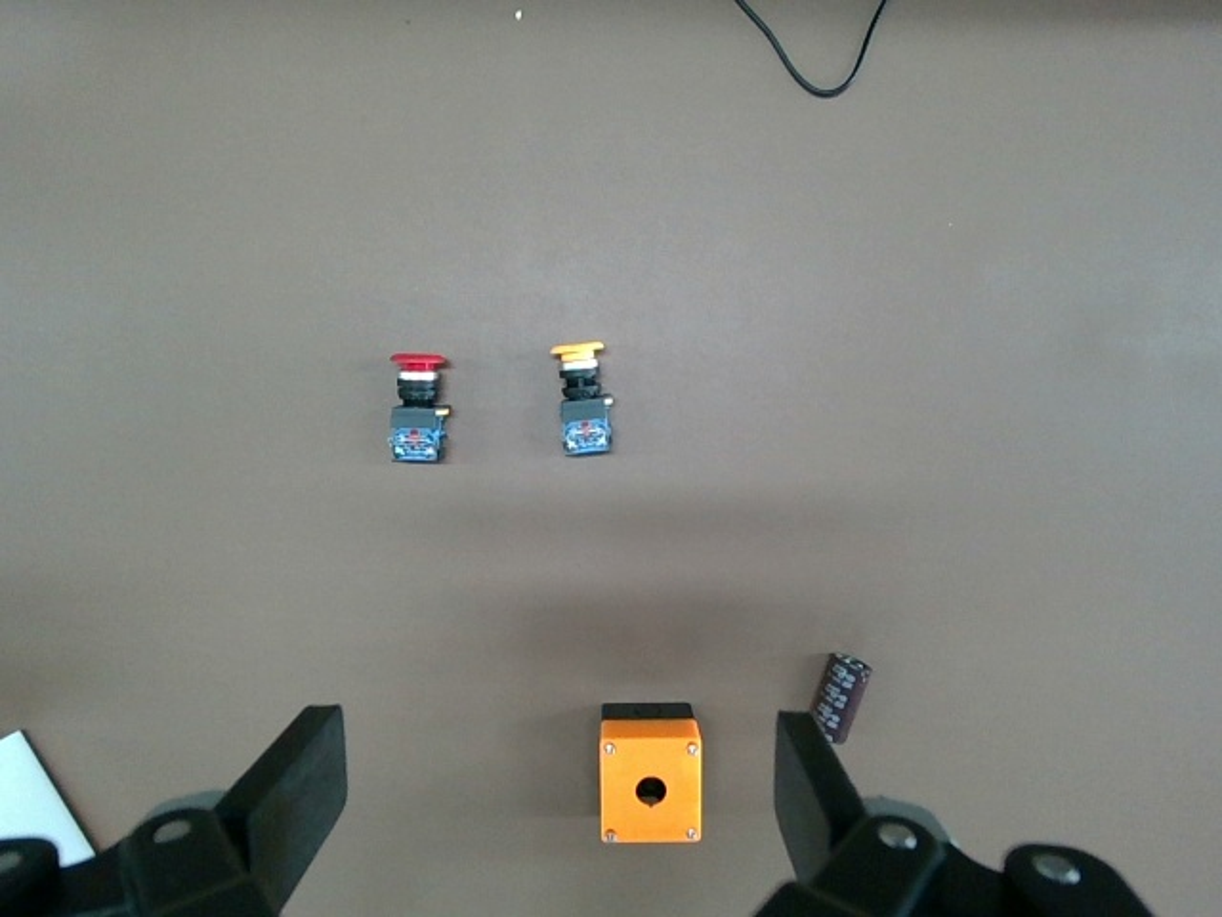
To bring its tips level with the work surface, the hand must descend 40 cm.
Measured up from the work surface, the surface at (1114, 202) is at 0 cm.
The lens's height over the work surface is 56 cm.
